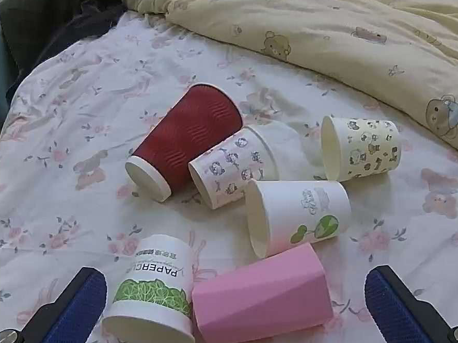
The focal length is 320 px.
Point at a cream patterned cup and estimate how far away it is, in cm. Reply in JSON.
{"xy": [359, 149], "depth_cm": 27.9}
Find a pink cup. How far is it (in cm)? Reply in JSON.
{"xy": [262, 298], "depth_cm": 20.4}
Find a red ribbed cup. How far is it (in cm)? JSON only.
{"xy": [187, 145], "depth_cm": 32.7}
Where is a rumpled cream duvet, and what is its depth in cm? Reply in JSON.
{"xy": [430, 43], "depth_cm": 41.5}
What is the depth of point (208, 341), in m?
0.206
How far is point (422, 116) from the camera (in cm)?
33.8
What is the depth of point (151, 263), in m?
0.231
